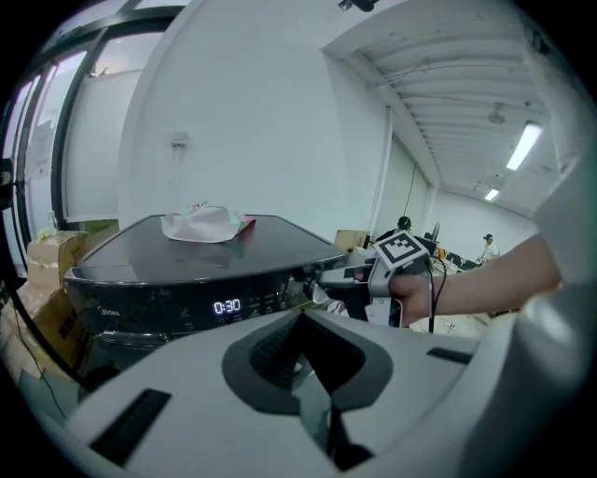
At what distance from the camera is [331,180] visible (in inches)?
45.32

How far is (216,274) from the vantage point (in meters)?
0.18

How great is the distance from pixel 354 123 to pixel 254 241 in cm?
149.2

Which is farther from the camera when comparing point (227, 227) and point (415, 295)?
point (227, 227)

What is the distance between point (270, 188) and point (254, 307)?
84.6cm

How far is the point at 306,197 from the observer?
42.50 inches

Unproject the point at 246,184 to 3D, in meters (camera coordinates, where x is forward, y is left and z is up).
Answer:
(0.817, 0.328, 0.351)

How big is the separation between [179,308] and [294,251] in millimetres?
230

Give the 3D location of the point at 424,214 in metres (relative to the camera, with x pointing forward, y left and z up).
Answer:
(3.688, -4.141, 0.863)

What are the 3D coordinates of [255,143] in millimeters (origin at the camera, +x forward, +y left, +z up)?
(749, 272, 601)

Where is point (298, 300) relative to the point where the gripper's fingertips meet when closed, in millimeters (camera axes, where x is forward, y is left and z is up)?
(154, 8, -64)

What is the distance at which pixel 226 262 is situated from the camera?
8.37 inches

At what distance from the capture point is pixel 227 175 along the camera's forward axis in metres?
0.74

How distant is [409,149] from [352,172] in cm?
211.3

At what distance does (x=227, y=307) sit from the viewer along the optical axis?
0.18 m

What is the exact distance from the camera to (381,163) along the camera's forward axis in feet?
4.84

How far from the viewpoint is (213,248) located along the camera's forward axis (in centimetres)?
25.2

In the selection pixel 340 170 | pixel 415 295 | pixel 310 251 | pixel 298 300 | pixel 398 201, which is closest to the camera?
pixel 415 295

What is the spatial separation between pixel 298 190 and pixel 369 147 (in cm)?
104.2

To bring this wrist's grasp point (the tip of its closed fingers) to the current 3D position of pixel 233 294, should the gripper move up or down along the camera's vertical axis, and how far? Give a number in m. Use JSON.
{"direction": "down", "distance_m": 0.025}

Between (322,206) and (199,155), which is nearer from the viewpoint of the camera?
(199,155)

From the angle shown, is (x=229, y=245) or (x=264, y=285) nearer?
(x=264, y=285)

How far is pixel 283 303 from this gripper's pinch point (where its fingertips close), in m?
0.15

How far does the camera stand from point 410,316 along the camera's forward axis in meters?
0.14

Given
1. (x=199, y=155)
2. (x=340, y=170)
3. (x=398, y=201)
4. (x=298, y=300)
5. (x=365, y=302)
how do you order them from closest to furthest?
(x=365, y=302)
(x=298, y=300)
(x=199, y=155)
(x=340, y=170)
(x=398, y=201)

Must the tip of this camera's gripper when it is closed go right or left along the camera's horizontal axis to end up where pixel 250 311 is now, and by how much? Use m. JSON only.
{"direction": "left", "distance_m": 0.086}

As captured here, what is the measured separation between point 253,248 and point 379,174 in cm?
184.3
